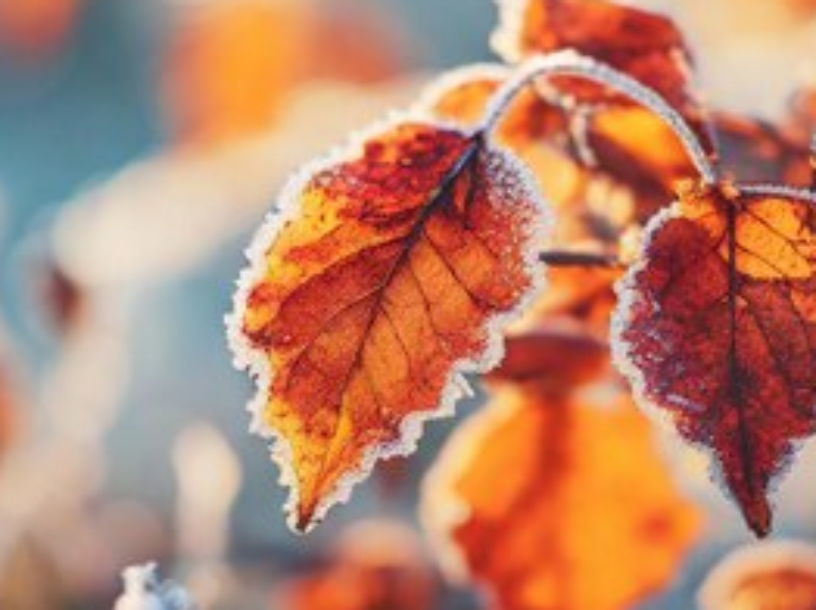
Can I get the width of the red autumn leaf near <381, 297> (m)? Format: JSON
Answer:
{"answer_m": 0.030}
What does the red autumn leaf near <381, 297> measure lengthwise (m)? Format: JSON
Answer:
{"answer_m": 0.047}
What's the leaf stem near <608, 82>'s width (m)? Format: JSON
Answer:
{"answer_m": 0.002}
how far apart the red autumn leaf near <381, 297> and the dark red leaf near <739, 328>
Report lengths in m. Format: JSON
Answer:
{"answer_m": 0.040}
